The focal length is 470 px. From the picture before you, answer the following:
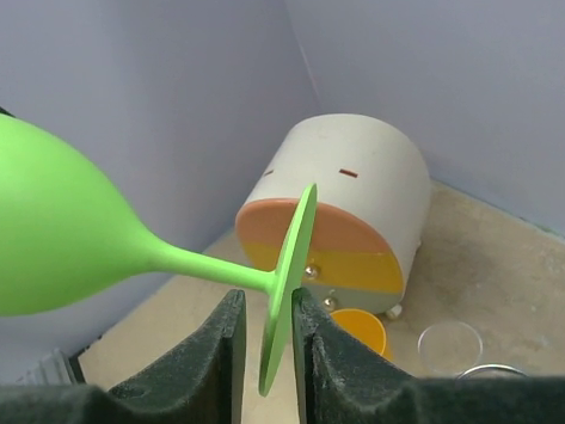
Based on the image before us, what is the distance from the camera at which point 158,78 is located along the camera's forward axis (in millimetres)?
807

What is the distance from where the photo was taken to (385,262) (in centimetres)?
55.7

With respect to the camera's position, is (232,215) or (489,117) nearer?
(489,117)

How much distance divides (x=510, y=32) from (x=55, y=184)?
0.555m

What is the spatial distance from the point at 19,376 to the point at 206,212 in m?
0.489

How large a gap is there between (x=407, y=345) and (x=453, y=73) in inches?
15.05

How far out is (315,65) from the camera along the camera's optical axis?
939 millimetres

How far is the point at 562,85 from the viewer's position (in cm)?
54.0

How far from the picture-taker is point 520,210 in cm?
71.8

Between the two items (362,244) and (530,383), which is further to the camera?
(362,244)

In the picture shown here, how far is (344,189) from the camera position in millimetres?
550

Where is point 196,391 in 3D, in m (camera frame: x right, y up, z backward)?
(-0.013, -0.027, -0.069)

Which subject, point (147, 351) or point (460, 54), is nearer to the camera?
point (460, 54)

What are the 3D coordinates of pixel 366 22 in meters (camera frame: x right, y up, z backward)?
(0.128, 0.291, -0.743)

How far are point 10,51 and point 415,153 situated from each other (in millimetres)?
588

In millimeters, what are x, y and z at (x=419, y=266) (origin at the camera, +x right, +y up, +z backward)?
(212, -86, -727)

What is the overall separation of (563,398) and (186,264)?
0.147 metres

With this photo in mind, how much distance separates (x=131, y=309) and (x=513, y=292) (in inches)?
27.82

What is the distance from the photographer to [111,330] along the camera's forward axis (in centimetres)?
89.5

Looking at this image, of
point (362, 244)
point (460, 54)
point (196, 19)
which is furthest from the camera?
point (196, 19)

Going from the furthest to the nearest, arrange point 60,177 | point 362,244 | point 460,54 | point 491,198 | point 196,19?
1. point 196,19
2. point 491,198
3. point 460,54
4. point 362,244
5. point 60,177

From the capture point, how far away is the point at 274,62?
92.3 cm

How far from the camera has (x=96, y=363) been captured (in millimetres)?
847
